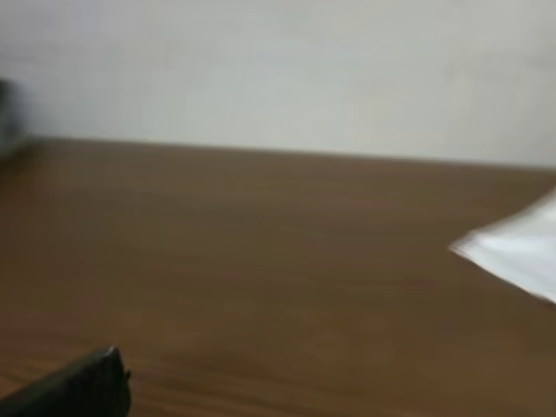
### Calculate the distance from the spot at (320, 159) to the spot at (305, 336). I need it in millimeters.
325 millimeters

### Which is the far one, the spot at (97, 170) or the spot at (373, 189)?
The spot at (97, 170)

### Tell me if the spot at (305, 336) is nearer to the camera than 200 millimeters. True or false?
False

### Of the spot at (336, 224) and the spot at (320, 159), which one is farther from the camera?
The spot at (320, 159)

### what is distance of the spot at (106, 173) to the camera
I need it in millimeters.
634 millimeters

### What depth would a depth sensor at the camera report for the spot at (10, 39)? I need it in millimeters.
707 millimeters

